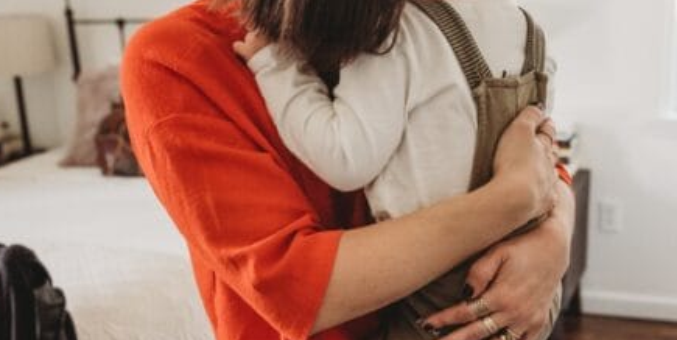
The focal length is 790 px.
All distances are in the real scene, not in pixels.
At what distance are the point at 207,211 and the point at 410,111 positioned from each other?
220mm

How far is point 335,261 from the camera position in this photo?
0.63 meters

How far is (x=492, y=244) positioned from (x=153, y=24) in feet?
1.18

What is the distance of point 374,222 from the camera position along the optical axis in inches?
29.6

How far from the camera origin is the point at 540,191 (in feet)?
2.38

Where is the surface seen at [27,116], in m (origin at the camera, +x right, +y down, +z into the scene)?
(-1.51, -0.26, 3.86)

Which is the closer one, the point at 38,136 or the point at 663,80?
the point at 663,80

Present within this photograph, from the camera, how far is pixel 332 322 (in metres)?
0.65

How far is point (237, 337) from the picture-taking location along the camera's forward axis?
2.34 feet

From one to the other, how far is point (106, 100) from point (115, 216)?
894mm

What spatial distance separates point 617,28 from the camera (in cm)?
274

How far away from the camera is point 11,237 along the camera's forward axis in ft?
7.17

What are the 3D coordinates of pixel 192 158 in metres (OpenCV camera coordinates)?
(-0.11, -0.01, 0.62)

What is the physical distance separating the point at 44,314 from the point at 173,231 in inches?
31.0

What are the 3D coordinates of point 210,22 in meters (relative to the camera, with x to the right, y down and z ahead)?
(-0.11, -0.13, 0.70)

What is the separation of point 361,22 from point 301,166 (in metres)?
0.15

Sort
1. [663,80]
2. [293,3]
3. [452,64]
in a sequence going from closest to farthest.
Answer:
[293,3] < [452,64] < [663,80]

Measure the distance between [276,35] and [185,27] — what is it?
83 millimetres

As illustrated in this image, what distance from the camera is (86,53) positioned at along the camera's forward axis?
3666mm

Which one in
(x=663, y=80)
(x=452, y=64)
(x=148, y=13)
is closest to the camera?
(x=452, y=64)

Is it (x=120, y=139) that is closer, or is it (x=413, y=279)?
(x=413, y=279)

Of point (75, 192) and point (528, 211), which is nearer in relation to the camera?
point (528, 211)

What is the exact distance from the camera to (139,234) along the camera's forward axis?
2172 millimetres
